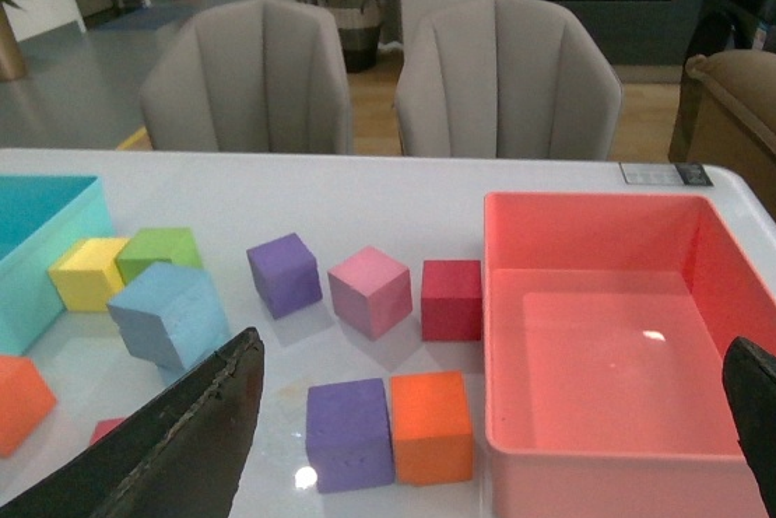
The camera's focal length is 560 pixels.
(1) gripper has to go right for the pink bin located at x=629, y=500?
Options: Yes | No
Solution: Yes
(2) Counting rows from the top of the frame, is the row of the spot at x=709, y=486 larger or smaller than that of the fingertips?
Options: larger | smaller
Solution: larger
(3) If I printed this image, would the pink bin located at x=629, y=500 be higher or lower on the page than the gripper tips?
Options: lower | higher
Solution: lower
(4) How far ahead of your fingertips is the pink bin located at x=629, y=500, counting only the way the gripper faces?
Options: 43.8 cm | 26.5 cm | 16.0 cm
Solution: 16.0 cm
